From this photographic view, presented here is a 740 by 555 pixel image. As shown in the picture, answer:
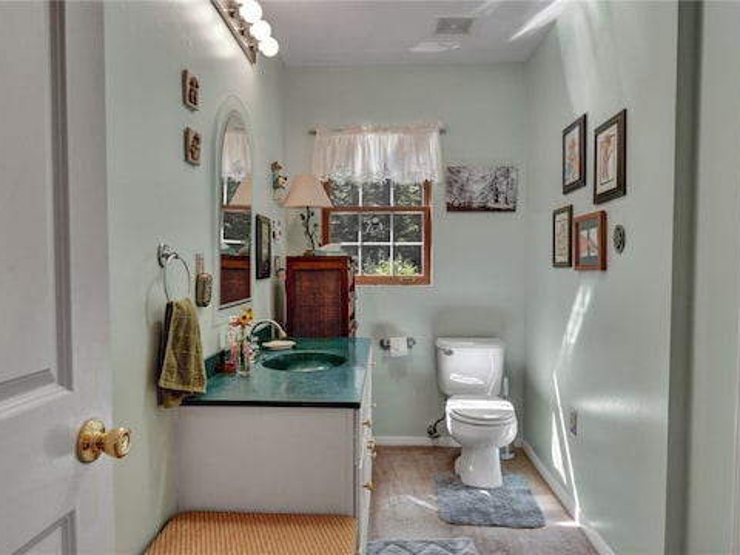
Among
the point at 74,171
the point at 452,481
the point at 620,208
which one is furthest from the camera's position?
the point at 452,481

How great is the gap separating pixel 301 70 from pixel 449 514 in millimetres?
2876

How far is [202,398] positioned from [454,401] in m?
1.75

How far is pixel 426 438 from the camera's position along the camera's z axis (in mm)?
3481

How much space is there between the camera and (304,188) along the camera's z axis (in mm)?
3075

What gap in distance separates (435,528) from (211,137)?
202 cm

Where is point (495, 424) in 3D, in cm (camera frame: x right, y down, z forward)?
(66, 78, 268)

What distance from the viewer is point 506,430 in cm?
272

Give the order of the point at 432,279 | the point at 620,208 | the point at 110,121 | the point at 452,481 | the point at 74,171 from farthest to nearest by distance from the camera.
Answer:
1. the point at 432,279
2. the point at 452,481
3. the point at 620,208
4. the point at 110,121
5. the point at 74,171

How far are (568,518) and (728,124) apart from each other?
196 centimetres

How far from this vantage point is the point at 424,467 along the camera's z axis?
3.12m

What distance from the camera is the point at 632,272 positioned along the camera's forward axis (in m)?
1.90

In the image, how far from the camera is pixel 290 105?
136 inches

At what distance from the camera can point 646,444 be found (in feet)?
5.88

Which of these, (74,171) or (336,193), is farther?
(336,193)

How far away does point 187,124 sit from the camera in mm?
1666

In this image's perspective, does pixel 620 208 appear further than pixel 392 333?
No

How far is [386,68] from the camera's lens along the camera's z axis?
3.41 meters

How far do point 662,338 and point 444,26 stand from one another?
2.07m

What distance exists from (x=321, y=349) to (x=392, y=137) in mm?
1621

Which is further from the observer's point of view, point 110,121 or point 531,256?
point 531,256

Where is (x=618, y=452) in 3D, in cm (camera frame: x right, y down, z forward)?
(99, 70, 202)

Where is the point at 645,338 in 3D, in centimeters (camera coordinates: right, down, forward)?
(98, 22, 181)
